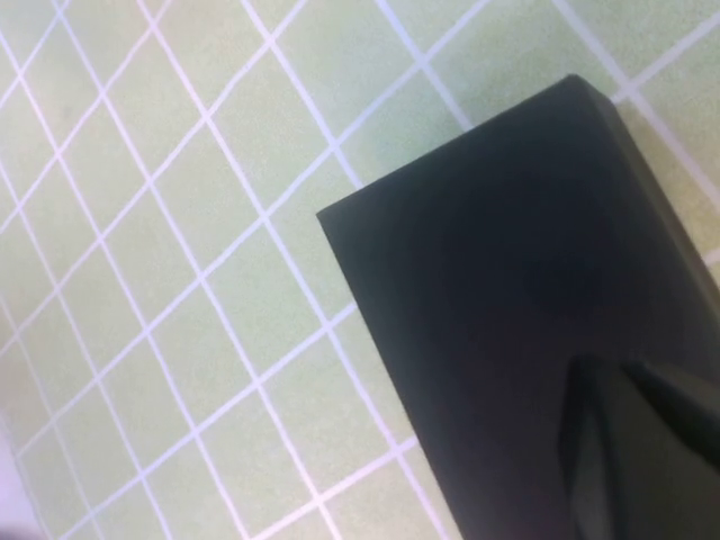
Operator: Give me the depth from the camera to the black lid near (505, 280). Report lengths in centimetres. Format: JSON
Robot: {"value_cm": 16.3}
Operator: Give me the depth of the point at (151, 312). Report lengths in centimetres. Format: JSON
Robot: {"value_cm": 28.8}
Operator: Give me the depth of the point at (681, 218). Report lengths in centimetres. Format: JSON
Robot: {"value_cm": 18.5}
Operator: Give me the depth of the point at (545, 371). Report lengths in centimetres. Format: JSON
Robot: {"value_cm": 15.9}
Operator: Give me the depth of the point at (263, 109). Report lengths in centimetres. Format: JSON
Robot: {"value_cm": 26.2}
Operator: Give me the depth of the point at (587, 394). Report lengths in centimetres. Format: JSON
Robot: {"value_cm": 10.3}
